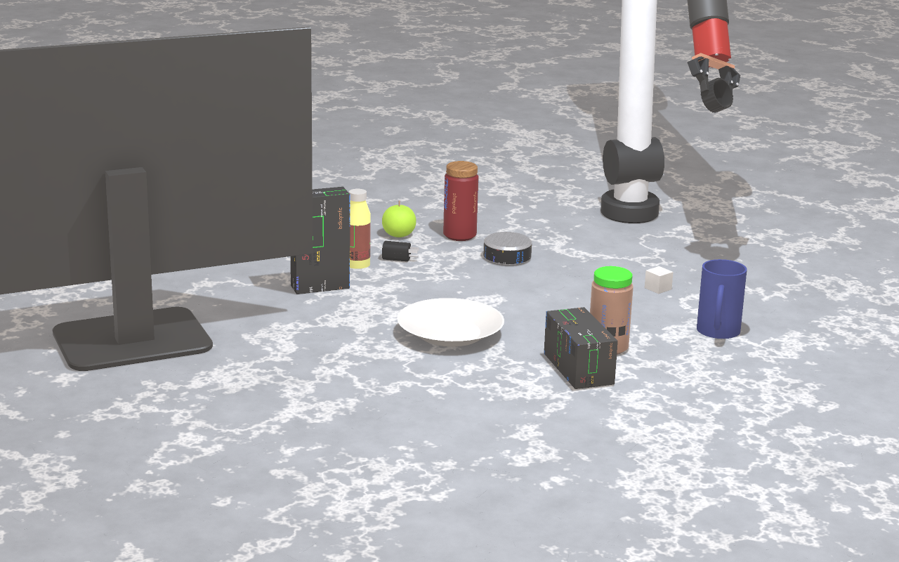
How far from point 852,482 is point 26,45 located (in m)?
2.744

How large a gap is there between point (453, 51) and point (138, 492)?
2359mm

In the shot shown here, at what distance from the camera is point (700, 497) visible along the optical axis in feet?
6.734

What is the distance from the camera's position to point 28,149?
2.275 metres

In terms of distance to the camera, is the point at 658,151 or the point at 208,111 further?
the point at 658,151

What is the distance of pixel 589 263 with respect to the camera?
2.800 m

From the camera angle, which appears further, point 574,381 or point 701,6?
point 701,6

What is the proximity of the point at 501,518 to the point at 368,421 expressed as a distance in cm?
31.1

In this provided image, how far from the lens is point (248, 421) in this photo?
7.266ft

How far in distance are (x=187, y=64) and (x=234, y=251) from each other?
1.014ft

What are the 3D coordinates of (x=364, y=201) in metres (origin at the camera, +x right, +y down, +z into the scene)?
(-0.146, -0.135, 2.719)

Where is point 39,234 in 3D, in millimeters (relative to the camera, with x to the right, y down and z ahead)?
(-600, -68, 2326)

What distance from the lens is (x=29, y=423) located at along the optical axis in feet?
7.185

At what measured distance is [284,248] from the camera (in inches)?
98.31

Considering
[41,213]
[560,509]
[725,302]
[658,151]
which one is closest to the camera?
[560,509]

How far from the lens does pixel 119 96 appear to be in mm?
2301

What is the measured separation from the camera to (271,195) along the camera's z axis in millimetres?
2456
